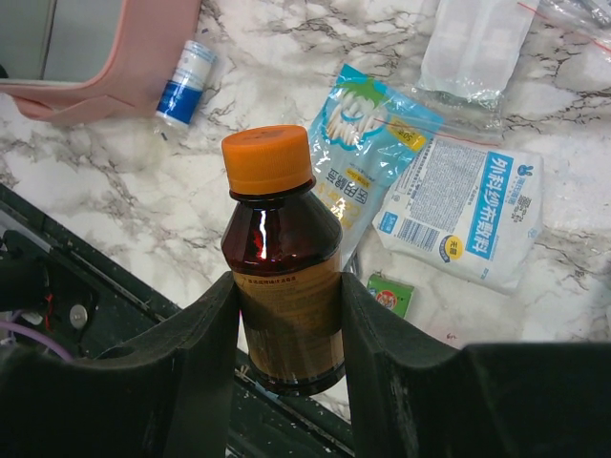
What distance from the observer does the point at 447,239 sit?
27.2 centimetres

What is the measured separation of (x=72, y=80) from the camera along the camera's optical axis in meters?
0.473

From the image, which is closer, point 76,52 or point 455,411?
point 455,411

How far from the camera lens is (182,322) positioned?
0.306ft

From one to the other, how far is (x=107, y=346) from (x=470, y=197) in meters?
0.418

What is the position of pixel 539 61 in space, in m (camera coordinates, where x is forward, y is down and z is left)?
(0.268, -0.123, -0.168)

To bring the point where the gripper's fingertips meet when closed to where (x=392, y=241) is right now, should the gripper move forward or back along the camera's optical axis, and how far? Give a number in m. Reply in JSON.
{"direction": "forward", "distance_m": 0.141}

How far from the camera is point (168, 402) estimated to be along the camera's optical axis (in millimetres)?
60

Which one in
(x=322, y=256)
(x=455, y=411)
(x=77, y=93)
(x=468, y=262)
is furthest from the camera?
(x=77, y=93)

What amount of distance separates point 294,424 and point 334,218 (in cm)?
27.2

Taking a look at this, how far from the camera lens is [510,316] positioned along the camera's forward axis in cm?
26.9

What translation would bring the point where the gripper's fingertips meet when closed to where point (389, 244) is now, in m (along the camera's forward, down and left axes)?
(0.142, -0.009, -0.069)

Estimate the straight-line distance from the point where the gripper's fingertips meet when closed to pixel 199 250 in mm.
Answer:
258

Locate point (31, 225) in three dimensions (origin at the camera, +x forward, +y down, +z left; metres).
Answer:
(0.504, -0.007, 0.376)

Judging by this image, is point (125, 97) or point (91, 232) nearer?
point (125, 97)

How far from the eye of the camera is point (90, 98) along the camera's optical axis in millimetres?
354

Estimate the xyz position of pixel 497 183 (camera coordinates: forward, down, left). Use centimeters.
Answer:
(25.6, -3.3, -13.0)

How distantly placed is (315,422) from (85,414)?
1.056 ft

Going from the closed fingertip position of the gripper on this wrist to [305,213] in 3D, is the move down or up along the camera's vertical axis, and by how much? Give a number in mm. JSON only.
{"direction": "up", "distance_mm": 25}

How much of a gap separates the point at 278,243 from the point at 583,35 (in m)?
0.282

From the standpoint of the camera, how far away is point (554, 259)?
259mm

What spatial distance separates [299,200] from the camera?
0.400ft

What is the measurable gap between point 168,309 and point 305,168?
0.334 m

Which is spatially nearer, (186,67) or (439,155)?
(439,155)

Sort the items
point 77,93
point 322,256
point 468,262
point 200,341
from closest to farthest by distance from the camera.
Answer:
point 200,341, point 322,256, point 468,262, point 77,93

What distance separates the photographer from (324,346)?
0.447ft

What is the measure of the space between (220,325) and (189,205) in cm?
31.9
